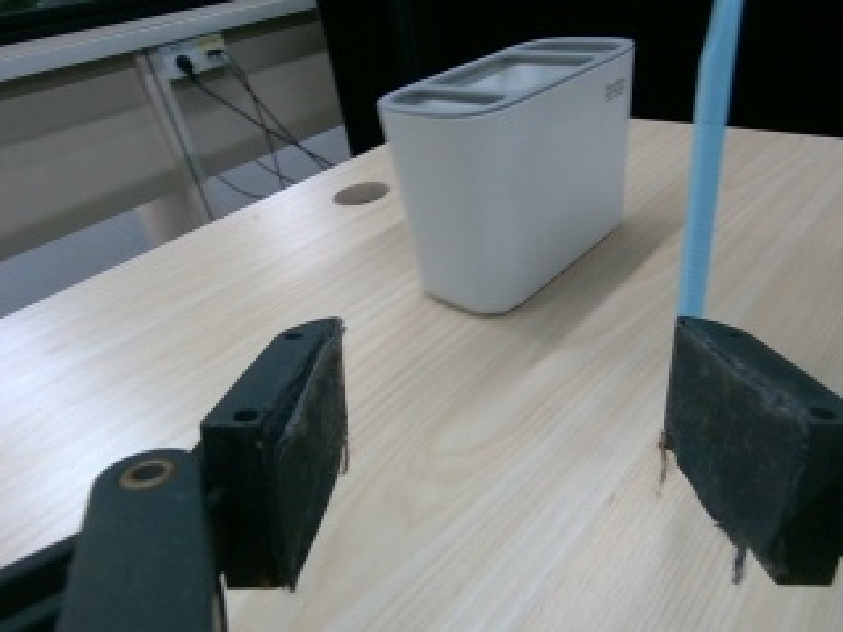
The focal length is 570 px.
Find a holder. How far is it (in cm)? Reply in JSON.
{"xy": [512, 169], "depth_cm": 27.0}
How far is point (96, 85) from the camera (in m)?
1.27
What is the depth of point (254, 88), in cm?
153.7
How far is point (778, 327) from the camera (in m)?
0.28
